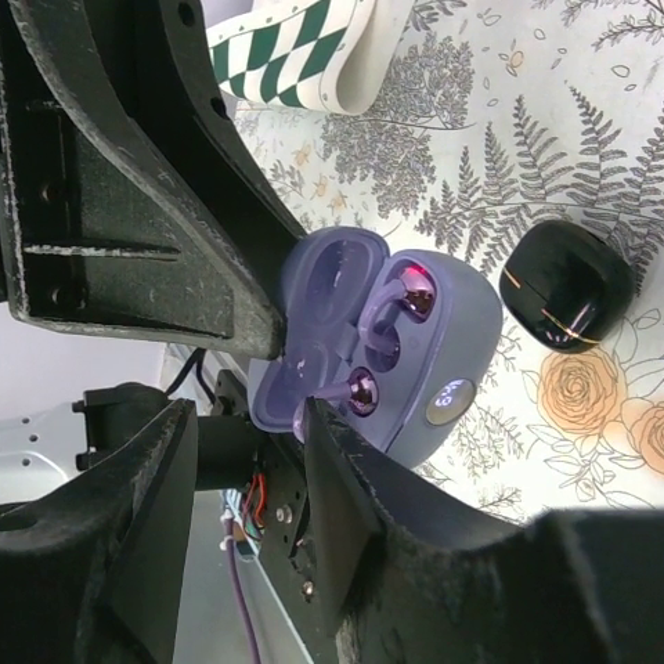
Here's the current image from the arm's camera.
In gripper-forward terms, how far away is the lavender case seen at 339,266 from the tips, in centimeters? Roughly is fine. 3cm.
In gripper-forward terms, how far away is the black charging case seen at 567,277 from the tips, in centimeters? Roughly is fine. 8cm.
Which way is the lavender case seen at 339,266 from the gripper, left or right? Right.
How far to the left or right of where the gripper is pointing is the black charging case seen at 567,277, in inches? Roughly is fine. 5in to the right.
